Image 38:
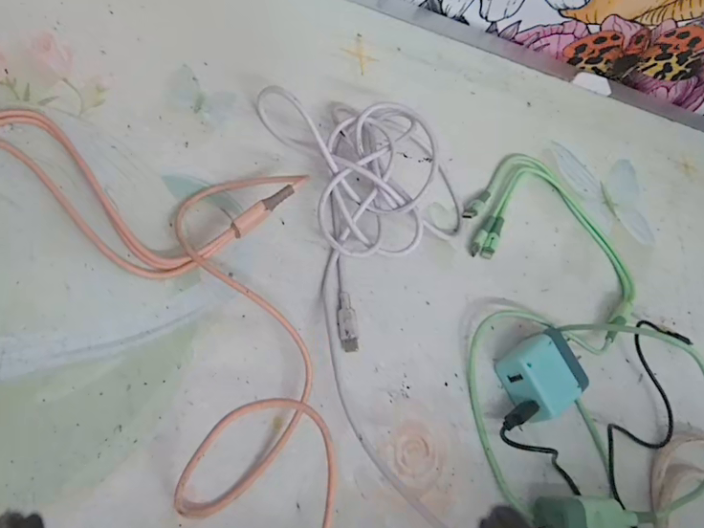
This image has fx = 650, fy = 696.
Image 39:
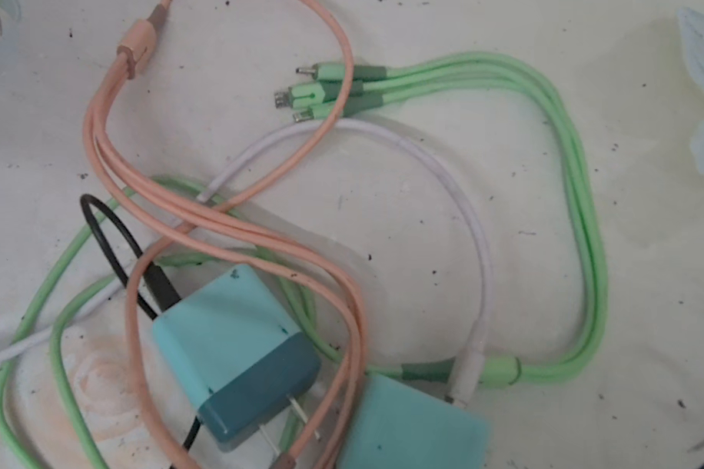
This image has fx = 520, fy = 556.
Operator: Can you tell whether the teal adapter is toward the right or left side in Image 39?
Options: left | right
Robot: left
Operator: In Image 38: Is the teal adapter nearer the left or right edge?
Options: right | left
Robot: right
